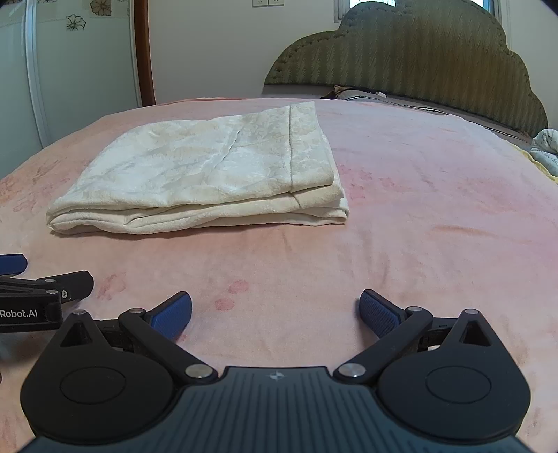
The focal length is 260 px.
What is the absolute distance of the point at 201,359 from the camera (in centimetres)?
11.4

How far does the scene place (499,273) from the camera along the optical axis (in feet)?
0.482

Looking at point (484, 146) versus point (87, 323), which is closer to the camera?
point (87, 323)

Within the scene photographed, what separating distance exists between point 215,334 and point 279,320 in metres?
0.035

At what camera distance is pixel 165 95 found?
1.343 metres

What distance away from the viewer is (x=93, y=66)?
821mm

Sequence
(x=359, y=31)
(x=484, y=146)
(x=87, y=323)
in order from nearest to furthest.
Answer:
(x=87, y=323), (x=484, y=146), (x=359, y=31)

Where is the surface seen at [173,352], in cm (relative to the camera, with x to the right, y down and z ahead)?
(-2.9, 3.3, 6.3)

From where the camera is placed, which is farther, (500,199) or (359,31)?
(359,31)

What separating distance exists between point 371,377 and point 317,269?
110 millimetres

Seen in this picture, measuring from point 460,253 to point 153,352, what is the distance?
20.6 cm

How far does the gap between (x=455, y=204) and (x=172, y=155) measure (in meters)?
0.307

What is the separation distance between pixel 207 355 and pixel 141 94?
1708 millimetres

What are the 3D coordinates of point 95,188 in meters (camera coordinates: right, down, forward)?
(-0.158, -0.039, 0.182)

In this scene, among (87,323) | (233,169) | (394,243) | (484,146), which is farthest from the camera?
(484,146)

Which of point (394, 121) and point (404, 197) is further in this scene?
point (394, 121)

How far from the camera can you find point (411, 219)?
0.202 m

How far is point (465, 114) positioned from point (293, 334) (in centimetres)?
170.4

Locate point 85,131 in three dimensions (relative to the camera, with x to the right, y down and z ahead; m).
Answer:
(-0.494, -0.264, 0.492)

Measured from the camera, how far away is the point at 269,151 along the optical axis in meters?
0.240

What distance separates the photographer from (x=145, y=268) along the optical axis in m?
0.162

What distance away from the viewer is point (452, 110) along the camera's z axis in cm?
115.6

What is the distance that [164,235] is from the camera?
188 mm
